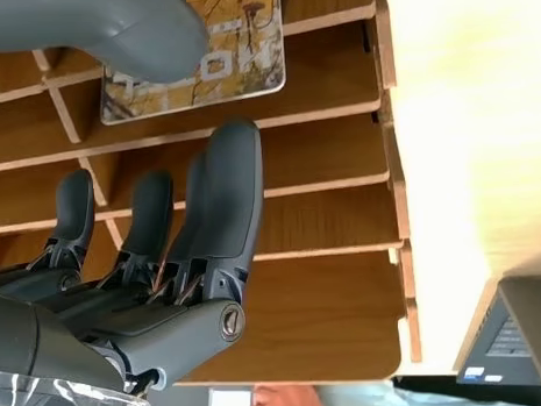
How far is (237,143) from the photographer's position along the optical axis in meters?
0.141

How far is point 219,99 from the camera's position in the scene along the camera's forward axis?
13.3cm

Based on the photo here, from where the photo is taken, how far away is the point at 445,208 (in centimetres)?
35.6

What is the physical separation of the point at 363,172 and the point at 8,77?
4.59 inches

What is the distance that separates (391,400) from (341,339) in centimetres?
49.5

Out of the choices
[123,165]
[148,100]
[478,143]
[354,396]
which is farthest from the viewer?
[354,396]

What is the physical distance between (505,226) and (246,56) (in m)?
0.294

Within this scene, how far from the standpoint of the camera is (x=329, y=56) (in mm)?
164

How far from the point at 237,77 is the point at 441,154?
0.671 feet

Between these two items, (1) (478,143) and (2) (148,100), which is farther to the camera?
(1) (478,143)

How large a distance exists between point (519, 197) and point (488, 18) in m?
0.146

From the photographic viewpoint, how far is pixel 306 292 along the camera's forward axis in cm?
22.7

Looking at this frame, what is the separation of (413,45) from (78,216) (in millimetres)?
168

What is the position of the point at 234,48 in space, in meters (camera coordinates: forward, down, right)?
(0.135, -0.040, -0.010)

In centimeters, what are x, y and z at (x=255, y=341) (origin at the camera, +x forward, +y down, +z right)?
(21.8, 5.8, -0.7)

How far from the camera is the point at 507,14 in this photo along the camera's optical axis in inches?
9.22

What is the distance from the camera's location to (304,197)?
0.639 feet

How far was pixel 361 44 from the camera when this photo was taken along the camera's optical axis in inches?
6.44

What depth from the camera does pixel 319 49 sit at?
16.7 cm

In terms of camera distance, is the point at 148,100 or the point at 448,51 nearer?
the point at 148,100

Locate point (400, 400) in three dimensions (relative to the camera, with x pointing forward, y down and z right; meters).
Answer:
(0.654, 0.239, 0.154)

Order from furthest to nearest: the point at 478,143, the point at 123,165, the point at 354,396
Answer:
1. the point at 354,396
2. the point at 478,143
3. the point at 123,165

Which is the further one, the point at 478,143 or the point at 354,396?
the point at 354,396
